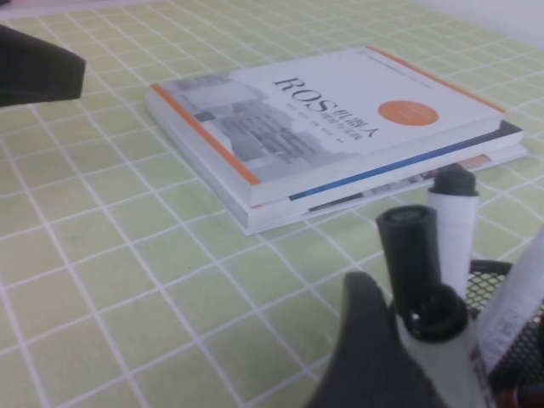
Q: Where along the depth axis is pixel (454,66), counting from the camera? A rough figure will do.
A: Maybe 25 in.
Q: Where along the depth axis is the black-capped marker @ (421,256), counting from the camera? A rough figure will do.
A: Maybe 6 in.
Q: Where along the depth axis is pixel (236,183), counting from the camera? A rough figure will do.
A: Maybe 14 in.
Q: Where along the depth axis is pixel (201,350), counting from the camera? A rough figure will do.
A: Maybe 11 in.
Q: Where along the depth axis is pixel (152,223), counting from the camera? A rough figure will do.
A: Maybe 14 in.
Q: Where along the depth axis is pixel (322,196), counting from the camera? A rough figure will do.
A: Maybe 15 in.
